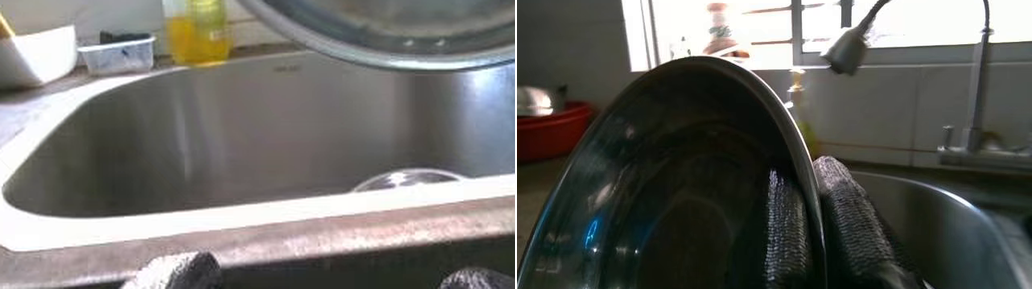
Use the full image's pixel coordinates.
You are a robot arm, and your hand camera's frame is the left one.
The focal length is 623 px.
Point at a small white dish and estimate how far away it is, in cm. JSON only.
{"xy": [8, 47], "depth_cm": 63.2}
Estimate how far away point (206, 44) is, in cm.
69.6
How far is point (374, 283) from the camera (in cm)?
24.7
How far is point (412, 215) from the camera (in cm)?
26.5
